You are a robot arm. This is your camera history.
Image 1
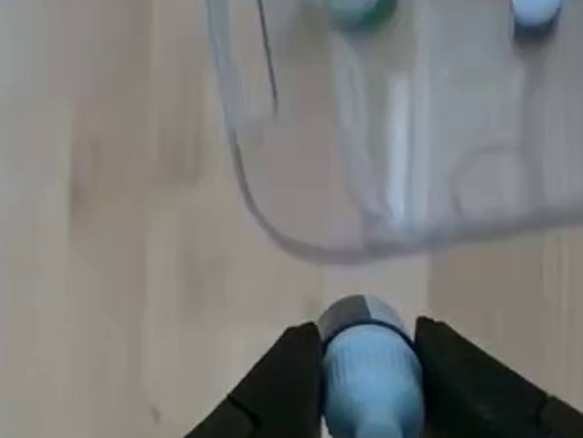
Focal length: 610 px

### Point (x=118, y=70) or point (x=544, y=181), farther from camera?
point (x=118, y=70)

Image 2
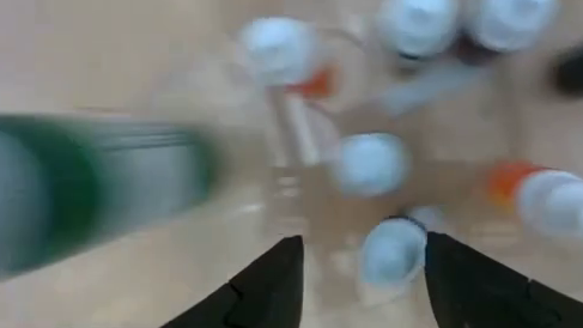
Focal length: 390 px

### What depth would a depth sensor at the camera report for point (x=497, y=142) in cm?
13 cm

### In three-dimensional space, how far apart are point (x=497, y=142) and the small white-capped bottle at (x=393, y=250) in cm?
6 cm

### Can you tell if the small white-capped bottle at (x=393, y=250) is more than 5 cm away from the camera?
yes

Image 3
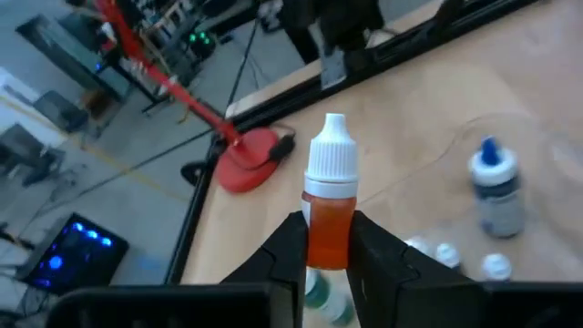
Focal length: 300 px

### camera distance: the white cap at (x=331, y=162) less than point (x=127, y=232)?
yes

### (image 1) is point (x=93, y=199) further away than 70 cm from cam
no

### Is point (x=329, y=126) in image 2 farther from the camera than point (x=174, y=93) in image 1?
no

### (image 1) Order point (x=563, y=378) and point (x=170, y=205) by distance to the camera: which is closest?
point (x=563, y=378)

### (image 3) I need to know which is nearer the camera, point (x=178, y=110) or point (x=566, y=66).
point (x=566, y=66)

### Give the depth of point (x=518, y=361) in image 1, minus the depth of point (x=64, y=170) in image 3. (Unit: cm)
-425 cm

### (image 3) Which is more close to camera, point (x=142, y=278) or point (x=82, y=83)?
point (x=142, y=278)

